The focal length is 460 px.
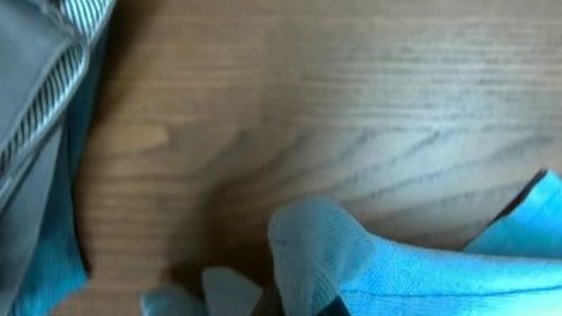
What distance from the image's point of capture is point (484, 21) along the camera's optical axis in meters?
0.213

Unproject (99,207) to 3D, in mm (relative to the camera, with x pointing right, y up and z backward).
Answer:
(-91, -25, -235)

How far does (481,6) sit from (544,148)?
0.075 meters

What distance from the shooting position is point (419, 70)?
0.217 metres

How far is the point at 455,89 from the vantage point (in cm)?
21.5

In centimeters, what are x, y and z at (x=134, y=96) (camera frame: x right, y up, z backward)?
(-7.3, 3.1, -23.3)

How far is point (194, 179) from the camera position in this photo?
229 millimetres

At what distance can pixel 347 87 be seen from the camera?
22.1 cm

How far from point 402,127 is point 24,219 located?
16.3 cm

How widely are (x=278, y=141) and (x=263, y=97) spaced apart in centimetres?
2.3

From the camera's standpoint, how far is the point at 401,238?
0.218 metres

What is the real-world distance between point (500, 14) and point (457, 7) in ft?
0.069

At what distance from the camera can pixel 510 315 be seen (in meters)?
0.205

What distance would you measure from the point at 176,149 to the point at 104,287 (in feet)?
0.256

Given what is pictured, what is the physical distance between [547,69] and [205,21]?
0.551 ft

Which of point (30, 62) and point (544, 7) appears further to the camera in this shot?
point (544, 7)

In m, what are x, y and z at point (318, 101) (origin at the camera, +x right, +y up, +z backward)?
(0.019, 0.028, -0.223)

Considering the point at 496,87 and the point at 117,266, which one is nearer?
the point at 496,87

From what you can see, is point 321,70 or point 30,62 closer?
point 30,62

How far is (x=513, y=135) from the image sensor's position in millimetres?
212

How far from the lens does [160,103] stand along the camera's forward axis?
0.232 meters
